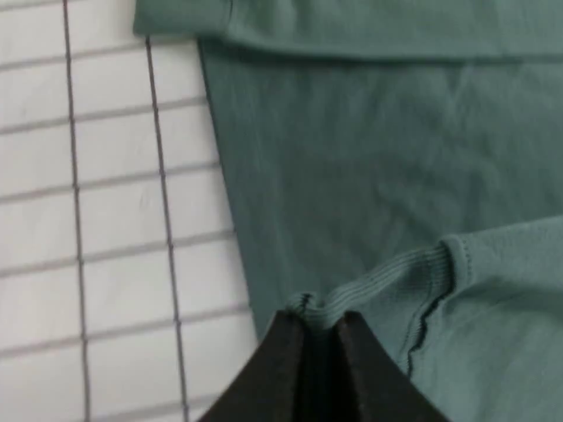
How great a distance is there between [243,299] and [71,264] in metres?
0.096

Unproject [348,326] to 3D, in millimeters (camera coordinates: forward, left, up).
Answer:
(105, -13, -23)

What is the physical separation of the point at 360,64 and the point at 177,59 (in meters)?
0.112

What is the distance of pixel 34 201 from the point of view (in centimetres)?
30.6

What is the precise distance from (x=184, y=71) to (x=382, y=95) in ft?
0.397

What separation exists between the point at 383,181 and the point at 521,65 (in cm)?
11.3

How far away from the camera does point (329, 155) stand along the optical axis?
0.309m

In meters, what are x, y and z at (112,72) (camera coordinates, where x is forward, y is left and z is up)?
(0.329, 0.102, 0.084)

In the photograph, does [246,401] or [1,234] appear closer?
[246,401]

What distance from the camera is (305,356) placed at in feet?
0.334

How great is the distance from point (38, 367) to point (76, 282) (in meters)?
0.047

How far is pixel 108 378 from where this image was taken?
0.278 metres

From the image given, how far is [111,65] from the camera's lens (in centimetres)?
33.0

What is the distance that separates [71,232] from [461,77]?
244 mm

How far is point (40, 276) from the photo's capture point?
0.294 meters

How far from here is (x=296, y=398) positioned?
87 millimetres

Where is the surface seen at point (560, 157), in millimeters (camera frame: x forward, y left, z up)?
(296, -159, 31)

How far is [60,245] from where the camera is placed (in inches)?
11.76

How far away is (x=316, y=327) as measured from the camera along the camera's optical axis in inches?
4.16

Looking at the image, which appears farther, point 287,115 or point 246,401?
point 287,115
